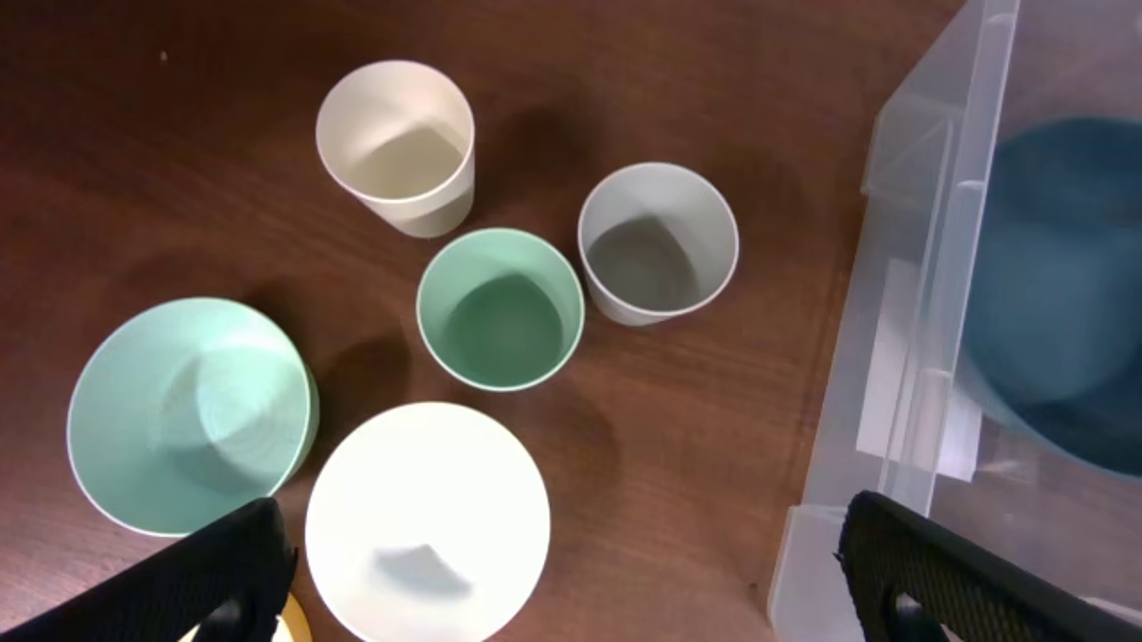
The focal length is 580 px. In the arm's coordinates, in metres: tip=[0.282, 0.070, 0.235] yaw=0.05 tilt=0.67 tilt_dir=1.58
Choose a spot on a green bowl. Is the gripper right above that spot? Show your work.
Green bowl: at (191, 416)
Where the gripper would land: (557, 472)
Offset right in the image ≈ -0.213 m
Offset up in the image ≈ 0.031 m
Image right, in the arm's axes = (cos(yaw), sin(yaw)) = (cos(0.05), sin(0.05)) = (0.999, 0.050)
Image up, in the arm's axes = (-sin(yaw), cos(yaw)) = (-0.050, 0.999)
Move = offset right × image right + offset up × image up = -0.213 × (0.999, 0.050) + 0.031 × (-0.050, 0.999) = (-0.214, 0.020) m
New position = tip + move = (0.282, 0.070) + (-0.214, 0.020) = (0.068, 0.090) m
Length of the move = √((-0.214)² + 0.020²) = 0.215 m
Lined up (within 0.02 m)? 0.215 ≥ 0.02, so no
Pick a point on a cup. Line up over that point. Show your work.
Cup: at (395, 116)
Where the gripper would land: (557, 472)
Offset right in the image ≈ -0.093 m
Offset up in the image ≈ 0.195 m
Image right, in the arm's axes = (cos(yaw), sin(yaw)) = (cos(0.05), sin(0.05)) = (0.999, 0.050)
Image up, in the arm's axes = (-sin(yaw), cos(yaw)) = (-0.050, 0.999)
Move = offset right × image right + offset up × image up = -0.093 × (0.999, 0.050) + 0.195 × (-0.050, 0.999) = (-0.103, 0.190) m
New position = tip + move = (0.282, 0.070) + (-0.103, 0.190) = (0.179, 0.260) m
Length of the move = √((-0.103)² + 0.190²) = 0.216 m
Lined up to begin with (within 0.02 m)? 0.216 ≥ 0.02, so no
